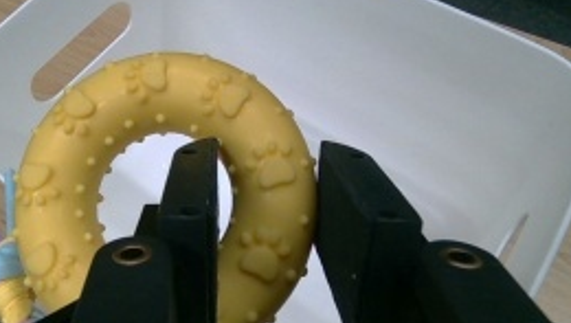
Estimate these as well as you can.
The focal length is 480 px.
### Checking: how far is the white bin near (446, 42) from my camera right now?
24.2 cm

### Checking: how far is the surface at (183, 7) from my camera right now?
32.1 cm

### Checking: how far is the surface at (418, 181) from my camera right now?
32.9 cm

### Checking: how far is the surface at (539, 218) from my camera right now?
20.8 cm

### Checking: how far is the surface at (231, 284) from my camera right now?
9.7 cm

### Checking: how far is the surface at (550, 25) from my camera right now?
131.3 cm

